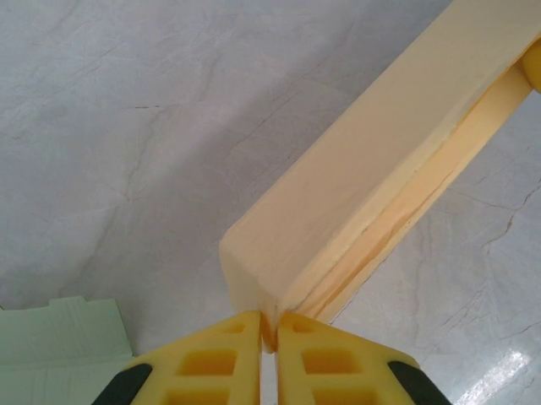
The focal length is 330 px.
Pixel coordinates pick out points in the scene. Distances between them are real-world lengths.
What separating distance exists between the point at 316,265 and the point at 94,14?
0.282 metres

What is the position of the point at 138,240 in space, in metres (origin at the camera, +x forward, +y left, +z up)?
(0.212, 0.082, -0.023)

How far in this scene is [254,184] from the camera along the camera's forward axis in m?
0.218

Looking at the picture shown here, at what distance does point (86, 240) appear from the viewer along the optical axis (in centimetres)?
21.3

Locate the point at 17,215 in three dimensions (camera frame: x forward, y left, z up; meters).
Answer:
(0.220, 0.166, -0.008)

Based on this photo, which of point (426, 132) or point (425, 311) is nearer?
point (426, 132)

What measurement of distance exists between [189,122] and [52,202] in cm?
10.6

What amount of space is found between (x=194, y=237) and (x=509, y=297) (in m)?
0.191

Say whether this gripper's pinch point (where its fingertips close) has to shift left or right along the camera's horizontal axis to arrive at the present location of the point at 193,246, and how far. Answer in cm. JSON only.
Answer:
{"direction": "left", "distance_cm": 4.6}

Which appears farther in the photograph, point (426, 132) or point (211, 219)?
point (211, 219)

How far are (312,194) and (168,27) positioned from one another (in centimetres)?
22.2

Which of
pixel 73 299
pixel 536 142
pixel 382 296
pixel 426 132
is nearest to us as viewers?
pixel 426 132

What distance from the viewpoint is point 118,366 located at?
192mm

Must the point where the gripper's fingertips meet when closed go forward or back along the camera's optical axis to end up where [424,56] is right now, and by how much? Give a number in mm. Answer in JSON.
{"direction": "forward", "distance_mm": 20}

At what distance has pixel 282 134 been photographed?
0.226m

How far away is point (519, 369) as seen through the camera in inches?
7.16

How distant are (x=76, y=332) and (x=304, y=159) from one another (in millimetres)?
165

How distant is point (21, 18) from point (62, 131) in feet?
0.371

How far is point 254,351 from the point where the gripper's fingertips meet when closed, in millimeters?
25

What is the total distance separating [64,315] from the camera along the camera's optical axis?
7.01 inches

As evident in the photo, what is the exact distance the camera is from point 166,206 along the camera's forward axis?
21.7cm

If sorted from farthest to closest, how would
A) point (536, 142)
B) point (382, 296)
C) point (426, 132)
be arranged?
point (536, 142), point (382, 296), point (426, 132)

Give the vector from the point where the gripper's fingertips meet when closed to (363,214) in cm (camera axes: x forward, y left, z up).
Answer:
(0.2, -2.7, 3.2)

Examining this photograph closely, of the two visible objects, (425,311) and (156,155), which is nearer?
(425,311)

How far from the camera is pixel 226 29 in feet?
0.826

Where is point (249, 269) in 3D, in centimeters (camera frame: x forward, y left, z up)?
(9.5, 0.5, -1.9)

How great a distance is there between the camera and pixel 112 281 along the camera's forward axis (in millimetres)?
206
